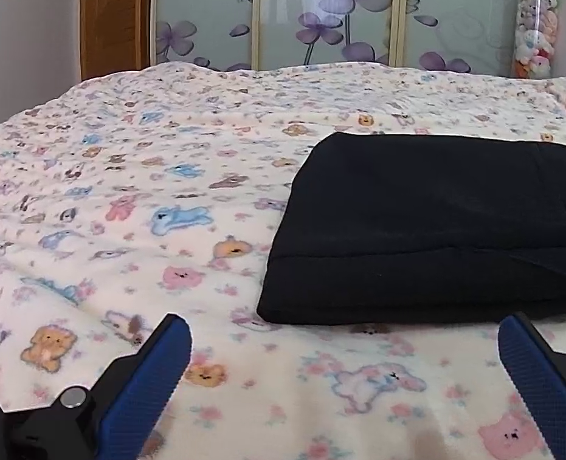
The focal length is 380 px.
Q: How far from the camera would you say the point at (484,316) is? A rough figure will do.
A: around 18 centimetres
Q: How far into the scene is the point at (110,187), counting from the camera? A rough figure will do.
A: around 37 centimetres
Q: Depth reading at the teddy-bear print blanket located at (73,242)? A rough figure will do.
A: around 27 centimetres
